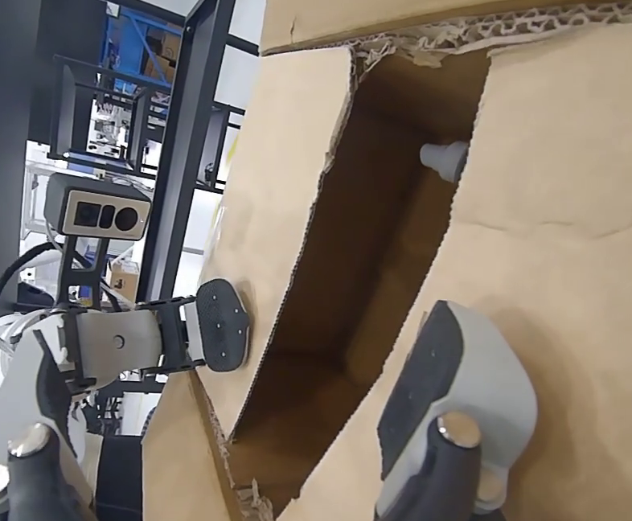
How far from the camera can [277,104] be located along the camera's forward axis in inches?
8.80

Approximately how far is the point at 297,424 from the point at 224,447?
5.8 cm

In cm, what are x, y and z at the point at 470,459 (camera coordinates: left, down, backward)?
(-2.8, 3.7, -7.3)

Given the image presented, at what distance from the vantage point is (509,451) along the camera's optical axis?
8.0 cm

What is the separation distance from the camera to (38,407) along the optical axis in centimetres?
7.5

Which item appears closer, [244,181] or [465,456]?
[465,456]

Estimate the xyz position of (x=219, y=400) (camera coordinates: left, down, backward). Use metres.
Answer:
(0.065, 0.098, -0.256)

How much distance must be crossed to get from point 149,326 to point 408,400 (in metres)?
0.20

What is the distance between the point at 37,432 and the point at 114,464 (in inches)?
32.63

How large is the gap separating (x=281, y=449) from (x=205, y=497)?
5.6 centimetres

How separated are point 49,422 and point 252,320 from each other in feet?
0.53

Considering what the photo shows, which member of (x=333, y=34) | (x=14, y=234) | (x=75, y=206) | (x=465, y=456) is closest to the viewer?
(x=465, y=456)

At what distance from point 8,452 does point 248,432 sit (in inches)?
8.12

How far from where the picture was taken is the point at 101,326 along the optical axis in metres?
0.22

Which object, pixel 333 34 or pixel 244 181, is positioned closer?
pixel 333 34

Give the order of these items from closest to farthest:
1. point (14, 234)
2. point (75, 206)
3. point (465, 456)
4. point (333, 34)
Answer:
1. point (465, 456)
2. point (333, 34)
3. point (75, 206)
4. point (14, 234)

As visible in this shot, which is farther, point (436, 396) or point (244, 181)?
point (244, 181)

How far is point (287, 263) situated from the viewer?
20.3 centimetres

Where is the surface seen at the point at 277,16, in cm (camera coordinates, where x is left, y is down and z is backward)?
(2.1, -13.4, -22.0)

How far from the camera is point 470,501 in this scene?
68 millimetres

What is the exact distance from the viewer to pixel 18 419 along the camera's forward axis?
2.86 inches

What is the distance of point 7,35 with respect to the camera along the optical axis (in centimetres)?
54.0

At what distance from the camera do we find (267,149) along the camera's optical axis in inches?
9.05
